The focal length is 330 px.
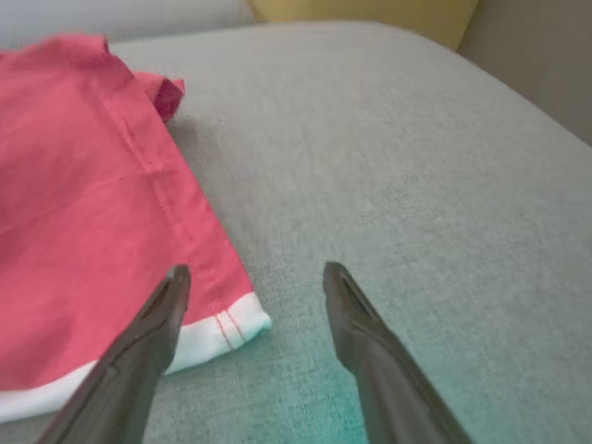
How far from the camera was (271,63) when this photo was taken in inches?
10.61

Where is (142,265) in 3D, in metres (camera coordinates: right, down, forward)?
(-0.057, 0.016, 0.115)

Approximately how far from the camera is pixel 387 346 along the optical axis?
77 mm

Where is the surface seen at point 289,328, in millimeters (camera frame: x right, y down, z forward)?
(-3, 41, 126)

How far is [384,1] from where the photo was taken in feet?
1.629

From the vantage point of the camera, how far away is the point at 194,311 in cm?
11.4

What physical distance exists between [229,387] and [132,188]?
0.085 meters

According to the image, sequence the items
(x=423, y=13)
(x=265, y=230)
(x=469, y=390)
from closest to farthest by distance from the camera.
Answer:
(x=469, y=390), (x=265, y=230), (x=423, y=13)

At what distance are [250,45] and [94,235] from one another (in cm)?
24.4

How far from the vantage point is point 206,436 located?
0.102 m

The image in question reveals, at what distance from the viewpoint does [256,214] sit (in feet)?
0.521

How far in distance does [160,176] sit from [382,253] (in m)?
0.103

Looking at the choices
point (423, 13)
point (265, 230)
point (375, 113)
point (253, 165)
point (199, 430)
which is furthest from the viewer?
point (423, 13)

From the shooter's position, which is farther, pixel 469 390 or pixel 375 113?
pixel 375 113

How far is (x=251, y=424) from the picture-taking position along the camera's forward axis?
4.20 inches

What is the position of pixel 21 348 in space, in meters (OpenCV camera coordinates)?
(-0.090, 0.041, 0.094)

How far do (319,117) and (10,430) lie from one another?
0.215 meters

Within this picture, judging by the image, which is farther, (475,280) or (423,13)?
(423,13)

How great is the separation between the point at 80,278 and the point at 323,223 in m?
0.106

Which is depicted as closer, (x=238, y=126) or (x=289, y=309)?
(x=289, y=309)

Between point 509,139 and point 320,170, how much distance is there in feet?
0.452

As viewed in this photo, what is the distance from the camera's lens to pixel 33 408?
8.8cm

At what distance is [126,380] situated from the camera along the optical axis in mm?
63
